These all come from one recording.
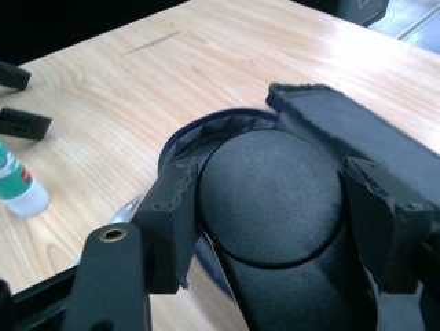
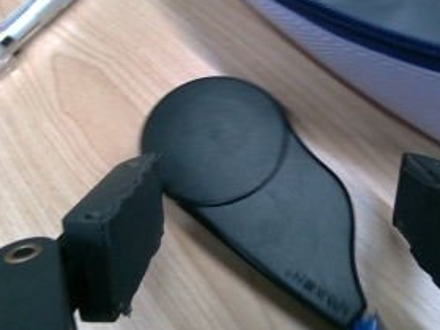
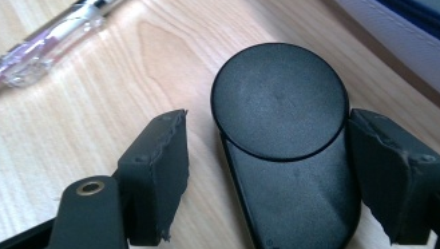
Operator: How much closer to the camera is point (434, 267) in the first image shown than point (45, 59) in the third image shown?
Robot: 0.072 m
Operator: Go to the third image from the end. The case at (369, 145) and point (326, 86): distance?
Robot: 0.112 m
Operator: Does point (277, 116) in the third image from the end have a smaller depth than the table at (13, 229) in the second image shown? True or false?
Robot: False
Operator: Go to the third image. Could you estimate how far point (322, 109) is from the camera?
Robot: 0.089 m
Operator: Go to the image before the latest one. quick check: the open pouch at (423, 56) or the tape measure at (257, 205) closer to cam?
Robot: The open pouch
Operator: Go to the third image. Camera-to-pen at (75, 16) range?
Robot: 0.136 m
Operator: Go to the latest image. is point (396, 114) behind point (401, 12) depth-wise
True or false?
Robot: True
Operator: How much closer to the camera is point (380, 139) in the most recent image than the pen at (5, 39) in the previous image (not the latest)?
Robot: 0.085 m
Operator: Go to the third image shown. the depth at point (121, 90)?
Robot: 0.128 m
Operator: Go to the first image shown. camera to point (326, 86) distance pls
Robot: 0.305 m
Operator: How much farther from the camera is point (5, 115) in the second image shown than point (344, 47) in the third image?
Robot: 0.020 m
